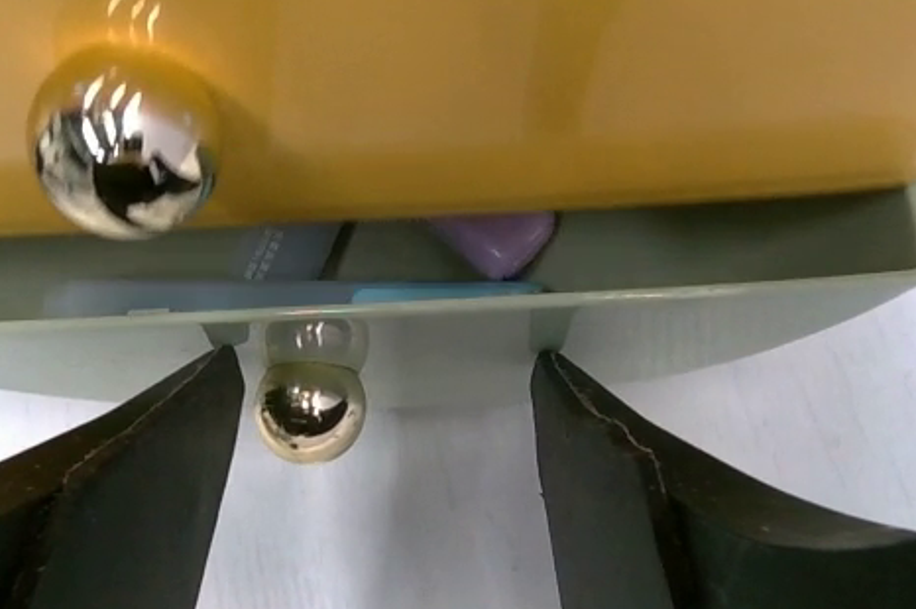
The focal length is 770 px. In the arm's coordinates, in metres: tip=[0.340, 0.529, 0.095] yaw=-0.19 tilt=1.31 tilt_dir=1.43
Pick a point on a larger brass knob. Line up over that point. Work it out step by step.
Larger brass knob: pixel (122, 140)
Going straight down, the gripper lands at: (432, 442)
Offset right in the image ≈ -0.015 m
Offset up in the image ≈ 0.005 m
Image right, in the arm's axes = (cos(yaw), sin(yaw)) = (cos(-0.19), sin(-0.19)) = (0.982, -0.189)
Image up, in the arm's axes = (-sin(yaw), cos(yaw)) = (0.189, 0.982)
Move = offset right · image right + offset up · image up = -0.015 · (0.982, -0.189) + 0.005 · (0.189, 0.982) = (-0.014, 0.008) m
Target = tip + move = (0.340, 0.529) + (-0.014, 0.008) = (0.326, 0.537) m
Length of the move = √((-0.014)² + 0.008²) = 0.016 m
Lined up to begin with (within 0.02 m)? 0.016 < 0.02, so yes
